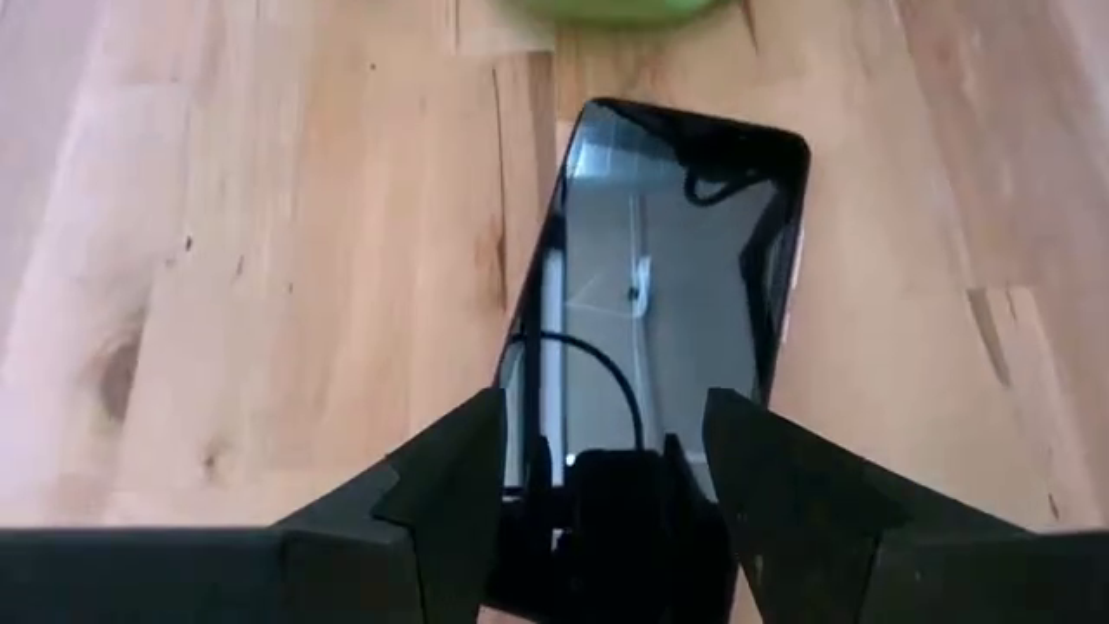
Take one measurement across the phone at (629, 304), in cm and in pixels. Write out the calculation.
True size ~ 7.7 cm
Edges: (524, 285), (783, 333)
Apparent size = sqrt((783 - 524)**2 + (333 - 285)**2) = 263 px
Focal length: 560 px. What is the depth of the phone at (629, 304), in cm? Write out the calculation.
Depth = focal length * true size / apparent size = 560 * 7.7 / 263 = 16.4 cm
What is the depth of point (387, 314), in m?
0.174
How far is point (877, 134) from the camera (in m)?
0.183
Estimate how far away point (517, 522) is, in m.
0.146
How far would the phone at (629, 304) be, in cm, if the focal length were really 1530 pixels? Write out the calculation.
Depth = focal length * true size / apparent size = 1530 * 7.7 / 263 = 44.8 cm
